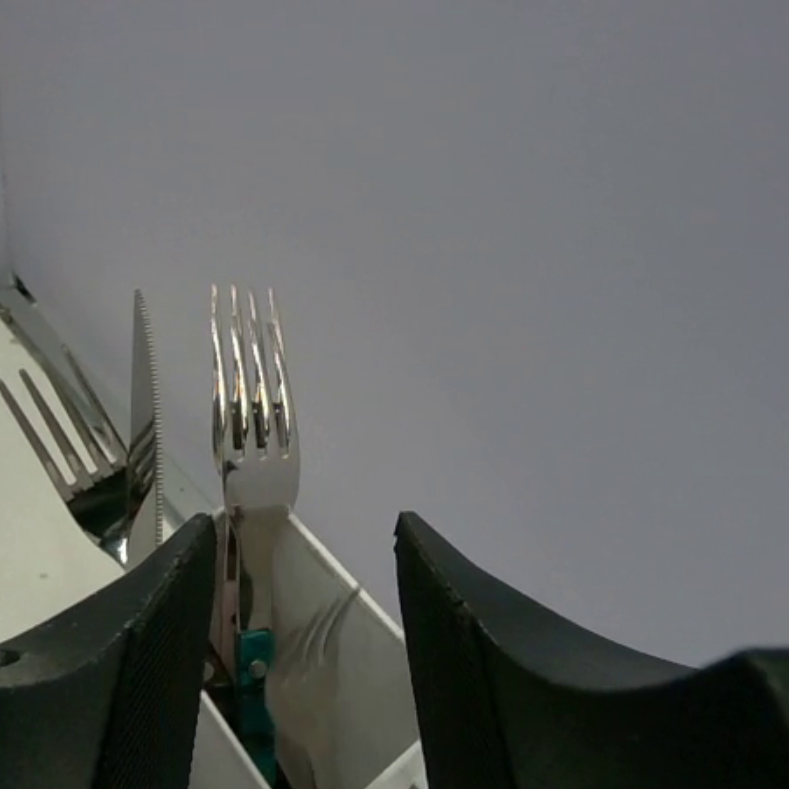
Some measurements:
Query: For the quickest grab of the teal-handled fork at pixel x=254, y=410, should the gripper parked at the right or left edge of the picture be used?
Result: left
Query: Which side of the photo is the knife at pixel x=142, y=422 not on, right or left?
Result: right
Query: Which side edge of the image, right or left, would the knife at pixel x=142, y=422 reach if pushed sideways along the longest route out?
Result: right
